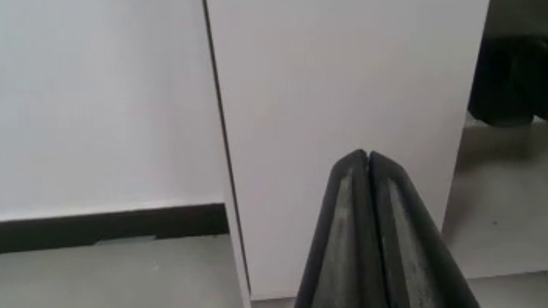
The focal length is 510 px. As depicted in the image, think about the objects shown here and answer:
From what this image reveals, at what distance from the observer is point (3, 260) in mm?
970

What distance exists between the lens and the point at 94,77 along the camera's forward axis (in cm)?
79.7

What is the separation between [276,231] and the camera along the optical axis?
0.69m

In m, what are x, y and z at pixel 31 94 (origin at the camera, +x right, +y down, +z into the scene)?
(-0.360, -0.088, 0.811)

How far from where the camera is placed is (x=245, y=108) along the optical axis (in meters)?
0.57

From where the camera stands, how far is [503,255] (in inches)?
28.77

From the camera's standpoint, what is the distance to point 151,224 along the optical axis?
38.19 inches

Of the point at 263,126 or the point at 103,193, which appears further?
the point at 103,193

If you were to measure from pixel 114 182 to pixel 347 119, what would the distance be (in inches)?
19.60

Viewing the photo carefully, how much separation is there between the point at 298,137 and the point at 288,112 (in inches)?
1.47

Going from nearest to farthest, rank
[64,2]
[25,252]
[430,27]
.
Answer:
[430,27], [64,2], [25,252]

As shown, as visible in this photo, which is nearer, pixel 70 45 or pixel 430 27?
pixel 430 27

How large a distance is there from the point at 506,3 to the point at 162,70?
1.776 feet

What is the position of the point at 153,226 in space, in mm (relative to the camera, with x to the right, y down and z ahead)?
(-223, 137, 973)

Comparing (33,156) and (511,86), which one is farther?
(33,156)

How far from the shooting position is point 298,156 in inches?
24.60

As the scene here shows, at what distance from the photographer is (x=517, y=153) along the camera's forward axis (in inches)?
35.06

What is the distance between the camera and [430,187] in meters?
0.64

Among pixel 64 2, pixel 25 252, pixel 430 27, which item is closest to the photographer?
pixel 430 27

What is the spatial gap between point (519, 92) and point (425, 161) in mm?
159

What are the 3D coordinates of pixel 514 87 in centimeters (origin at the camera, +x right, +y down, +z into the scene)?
(32.0, -8.8, 64.9)

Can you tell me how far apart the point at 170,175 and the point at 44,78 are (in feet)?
0.81

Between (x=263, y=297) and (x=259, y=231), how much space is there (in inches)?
6.32
